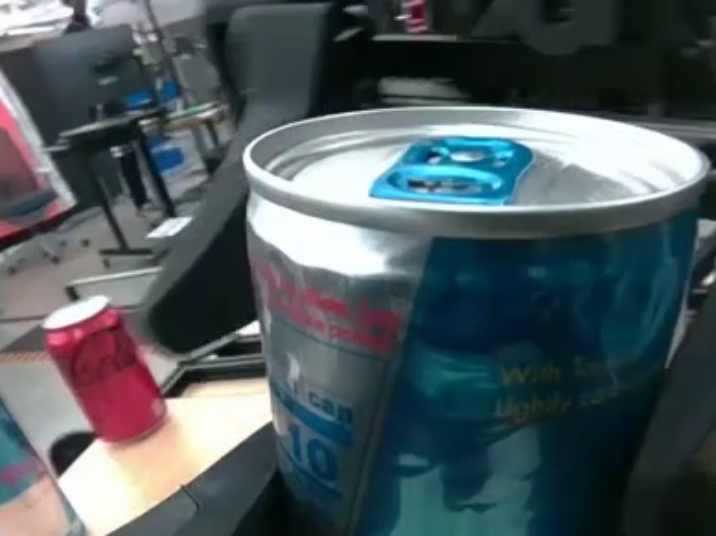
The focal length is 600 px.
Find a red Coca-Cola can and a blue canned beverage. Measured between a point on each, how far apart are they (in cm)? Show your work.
Red Coca-Cola can: pixel (94, 352), depth: about 49.2 cm
Blue canned beverage: pixel (470, 233), depth: about 5.3 cm
Difference across the image: about 25.1 cm
Depth difference = 49.2 - 5.3 = 43.9 cm
Straight-line distance = sqrt(difference across the image^2 + depth difference^2) = sqrt(25.1^2 + 43.9^2) = 50.6 cm
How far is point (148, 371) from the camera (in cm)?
54.0
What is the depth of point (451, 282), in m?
0.06
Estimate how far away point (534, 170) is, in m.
0.07
